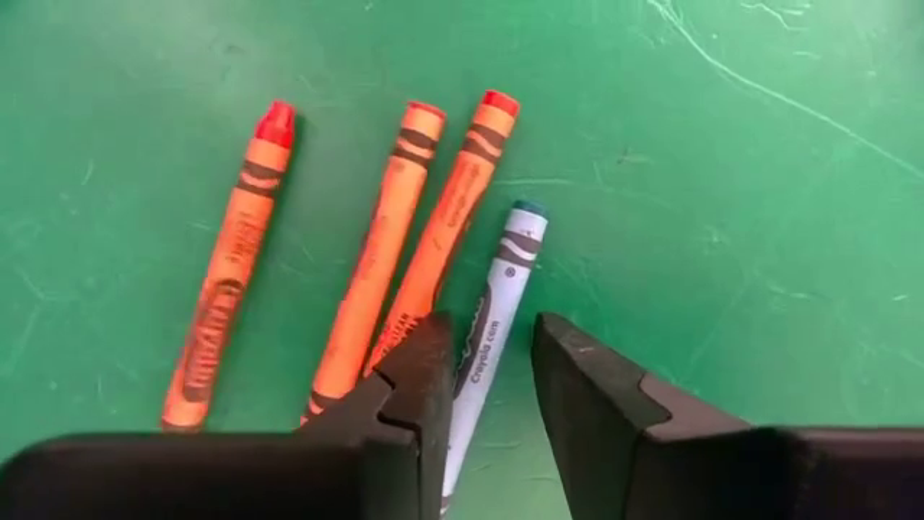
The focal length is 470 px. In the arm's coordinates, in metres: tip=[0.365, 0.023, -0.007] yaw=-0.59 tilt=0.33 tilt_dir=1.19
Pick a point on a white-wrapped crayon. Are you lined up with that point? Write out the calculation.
White-wrapped crayon: pixel (488, 325)
Spot straight below the gripper: (504, 334)
Gap right in the picture ≈ -0.004 m
Gap up in the picture ≈ 0.003 m
Picture right, in the arm's axes = (cos(yaw), sin(yaw)) = (cos(-0.59), sin(-0.59)) = (0.831, -0.556)
Picture up, in the arm's axes = (-sin(yaw), cos(yaw)) = (0.556, 0.831)
Move = gap right × picture right + gap up × picture up = -0.004 × (0.831, -0.556) + 0.003 × (0.556, 0.831) = (-0.002, 0.005) m
Target = tip + move = (0.365, 0.023) + (-0.002, 0.005) = (0.363, 0.028) m
Distance to move = √((-0.002)² + 0.005²) = 0.005 m
Lined up (within 0.02 m)? 0.005 < 0.02, so yes
